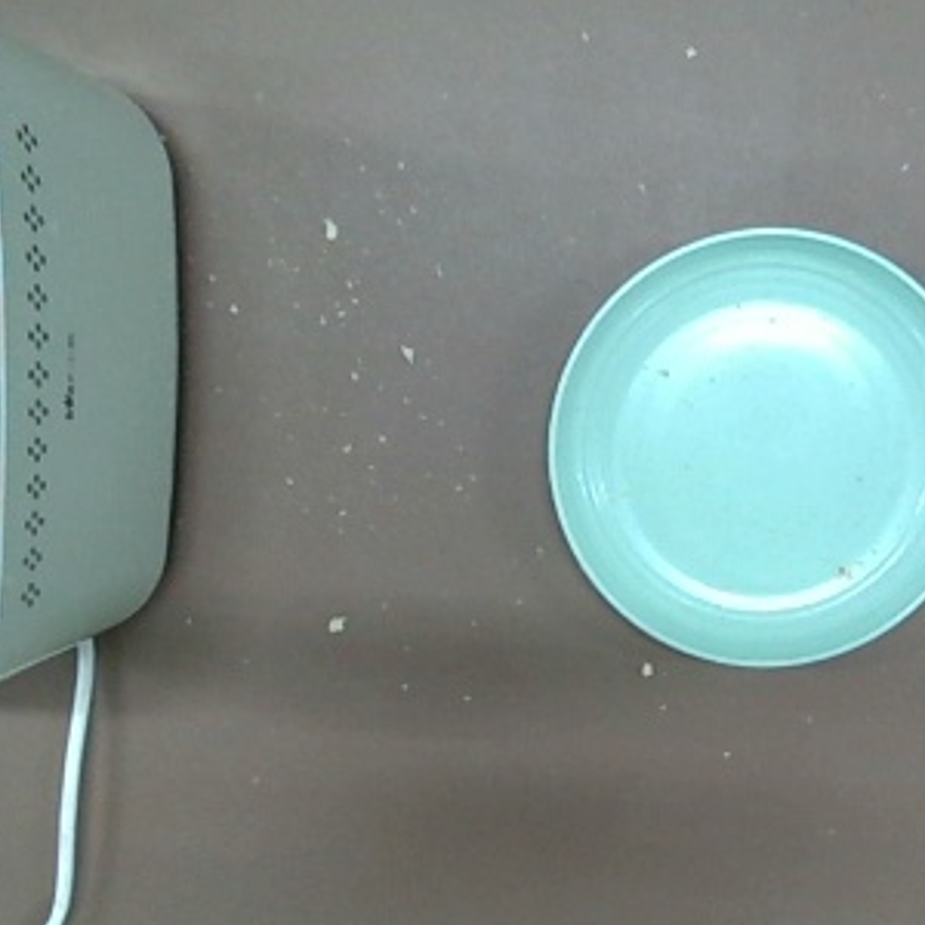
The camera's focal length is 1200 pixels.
### In the picture, would the toaster be moved right or left to get to the mint-green plate near (766, 414)?
Right.

### is the toaster down or up from the mint-green plate near (766, 414) in the frame
Up.

### Is the mint-green plate near (766, 414) narrow enough to fit between gripper fingers that open to 30 cm?
Yep.

